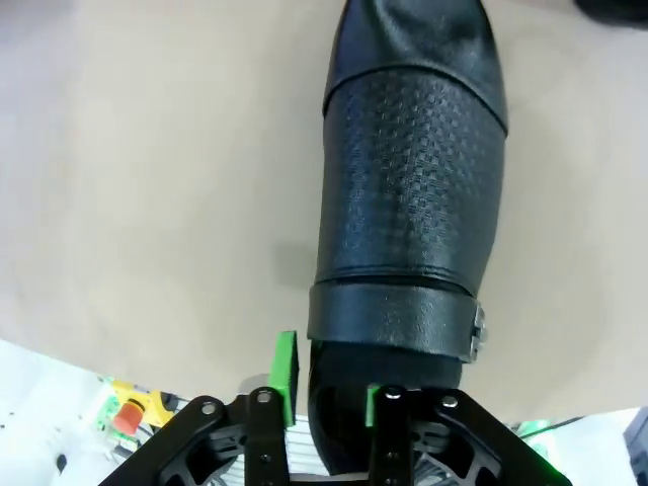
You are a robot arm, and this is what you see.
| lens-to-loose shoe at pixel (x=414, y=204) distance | 12.4 centimeters |
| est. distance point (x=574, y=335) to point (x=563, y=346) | 1.2 centimeters |
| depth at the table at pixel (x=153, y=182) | 20.6 centimeters |
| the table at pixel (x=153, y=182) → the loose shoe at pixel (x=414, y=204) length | 15.9 centimeters |
